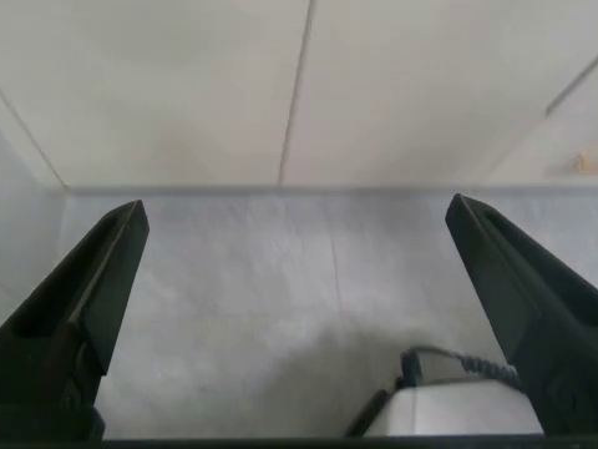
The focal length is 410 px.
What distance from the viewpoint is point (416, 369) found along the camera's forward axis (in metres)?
0.55

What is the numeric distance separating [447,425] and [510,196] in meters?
0.66

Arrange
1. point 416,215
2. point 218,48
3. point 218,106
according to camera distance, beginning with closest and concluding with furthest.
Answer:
1. point 218,48
2. point 218,106
3. point 416,215

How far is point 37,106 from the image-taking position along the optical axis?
51.1 cm

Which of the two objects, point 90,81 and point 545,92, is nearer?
point 90,81

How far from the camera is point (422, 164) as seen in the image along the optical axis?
29.52 inches

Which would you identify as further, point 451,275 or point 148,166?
point 451,275

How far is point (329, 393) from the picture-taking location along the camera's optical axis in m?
0.71

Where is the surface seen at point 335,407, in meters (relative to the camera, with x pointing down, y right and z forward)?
(0.316, 0.063, 0.705)

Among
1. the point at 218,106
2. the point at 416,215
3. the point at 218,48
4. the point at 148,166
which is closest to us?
the point at 218,48

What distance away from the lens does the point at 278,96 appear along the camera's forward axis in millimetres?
548

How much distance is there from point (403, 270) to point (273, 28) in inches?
22.17

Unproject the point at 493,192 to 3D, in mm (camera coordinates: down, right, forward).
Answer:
(-74, 454, 984)

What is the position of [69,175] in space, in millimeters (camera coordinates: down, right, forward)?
(-82, -384, 651)

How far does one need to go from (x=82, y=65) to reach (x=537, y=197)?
0.99m

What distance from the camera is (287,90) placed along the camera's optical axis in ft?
1.76

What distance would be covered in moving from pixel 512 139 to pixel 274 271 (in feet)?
1.58

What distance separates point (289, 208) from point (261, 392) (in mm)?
375

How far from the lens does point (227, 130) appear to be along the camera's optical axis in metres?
0.59

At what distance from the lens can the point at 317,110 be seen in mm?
581

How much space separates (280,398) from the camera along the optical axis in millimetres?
695

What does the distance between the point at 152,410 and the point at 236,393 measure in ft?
0.46
